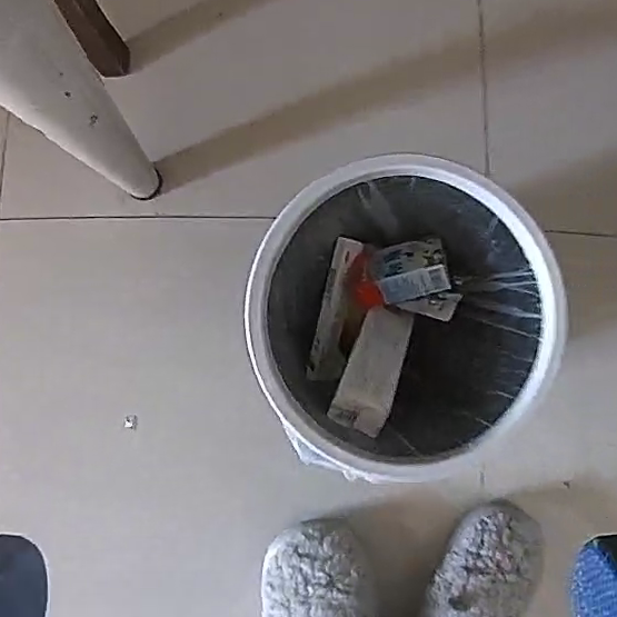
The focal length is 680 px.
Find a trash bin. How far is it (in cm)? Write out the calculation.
Pixel: (538, 359)
Edges: (265, 396), (545, 236)
Span in the image = sqrt((545 - 265)^2 + (396 - 236)^2) = 322 px
Real span: about 25.6 cm
Depth = focal length * real span / span in the image = 680 * 25.6 / 322 = 54.1 cm
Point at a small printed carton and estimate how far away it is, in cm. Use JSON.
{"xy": [416, 270], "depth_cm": 63.8}
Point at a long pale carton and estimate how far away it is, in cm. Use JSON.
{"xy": [371, 370], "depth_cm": 58.5}
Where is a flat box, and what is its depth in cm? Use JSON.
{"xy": [337, 308], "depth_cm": 67.0}
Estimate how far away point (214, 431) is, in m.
0.778
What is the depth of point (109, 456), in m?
0.774
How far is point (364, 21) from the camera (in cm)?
78.4
